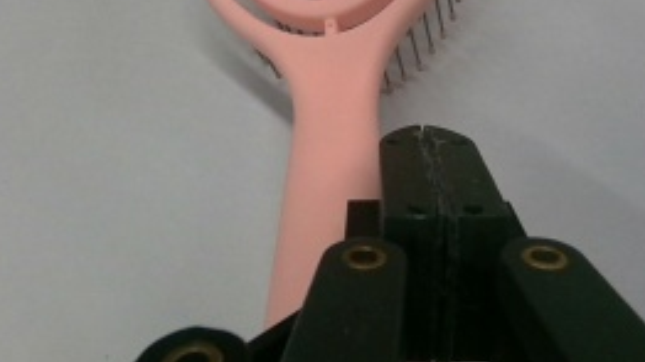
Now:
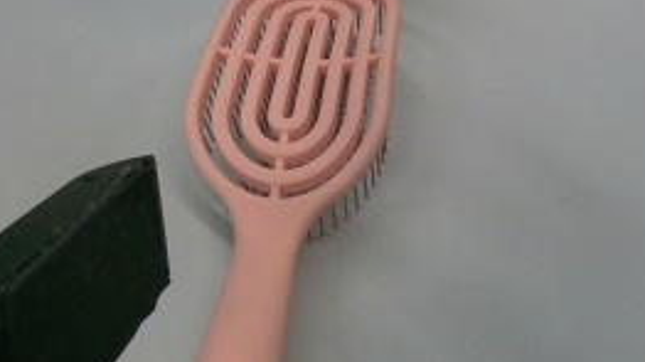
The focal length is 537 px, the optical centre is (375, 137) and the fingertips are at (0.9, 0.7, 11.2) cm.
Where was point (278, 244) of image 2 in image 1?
[349, 88]
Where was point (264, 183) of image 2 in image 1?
[315, 18]
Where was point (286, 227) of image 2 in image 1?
[355, 66]
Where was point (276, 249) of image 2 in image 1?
[348, 94]
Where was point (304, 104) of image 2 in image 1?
out of view
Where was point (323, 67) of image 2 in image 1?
out of view
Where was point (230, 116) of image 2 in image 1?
out of view
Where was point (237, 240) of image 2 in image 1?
[295, 98]
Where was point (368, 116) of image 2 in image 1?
out of view
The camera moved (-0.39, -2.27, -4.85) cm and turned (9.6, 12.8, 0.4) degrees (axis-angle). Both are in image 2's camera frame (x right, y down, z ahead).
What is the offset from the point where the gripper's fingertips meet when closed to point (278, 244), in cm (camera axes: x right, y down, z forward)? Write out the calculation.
In image 1: (349, 88)
Lens distortion: small
Corrected for the turn = (349, 88) rotated by (-9.6, -12.8, -0.4) degrees = (225, 179)
Disparity in y = 179 - 244 = -65 px
Pixels from centre = 179 - 137 = 42 px
Depth = (focal length × move down - pixels from centre × move ahead) / disparity = (537 × (-2.27) - 42 × (-4.85)) / (-65) = (-1218.99 - (-203.7)) / (-65) = -1015.29 / (-65) = 15.6 cm
Right of the camera = (x - centre x) × depth / focal length = (278 - 375) × 15.6 / 537 = -2.8 cm
Down from the camera = (y - centre y) × depth / focal length = (244 - 137) × 15.6 / 537 = 3.1 cm
From the fingertips = (right, down, depth) - fingertips = (-2.8, 3.1, 15.6) - (0.9, 0.7, 11.2) = (-3.7, 2.4, 4.4) cm
Between the fingers? no
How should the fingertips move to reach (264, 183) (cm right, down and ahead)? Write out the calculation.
In image 1: (315, 18)
Lens distortion: small
Corrected for the turn = (315, 18) rotated by (-9.6, -12.8, -0.4) degrees = (190, 107)
Disparity in y = 107 - 183 = -76 px
Pixels from centre = 107 - 137 = -30 px
Depth = (focal length × move down - pixels from centre × move ahead) / disparity = (537 × (-2.27) - (-30) × (-4.85)) / (-76) = (-1218.99 - 145.5) / (-76) = -1364.49 / (-76) = 18.0 cm
Right of the camera = (x - centre x) × depth / focal length = (264 - 375) × 18.0 / 537 = -3.7 cm
Down from the camera = (y - centre y) × depth / focal length = (183 - 137) × 18.0 / 537 = 1.5 cm
From the fingertips = (right, down, depth) - fingertips = (-3.7, 1.5, 18.0) - (0.9, 0.7, 11.2) = (-4.6, 0.8, 6.8) cm
Between the fingers? no
